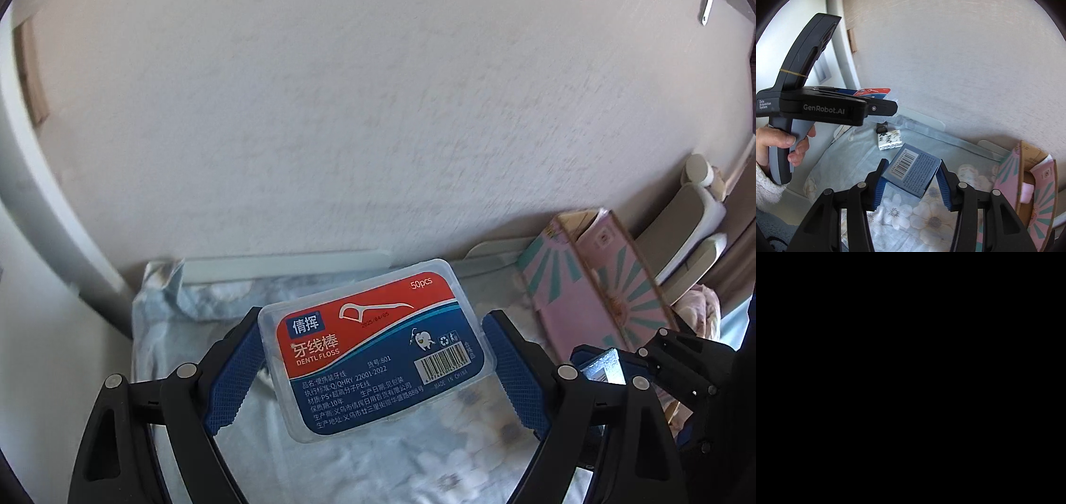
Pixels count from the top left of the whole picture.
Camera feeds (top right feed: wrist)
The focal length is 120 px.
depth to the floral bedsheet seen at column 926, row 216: 183 mm
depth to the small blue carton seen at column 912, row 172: 90 mm
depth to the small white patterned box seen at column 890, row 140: 292 mm
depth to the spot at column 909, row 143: 300 mm
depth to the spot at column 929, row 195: 211 mm
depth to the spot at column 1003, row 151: 229 mm
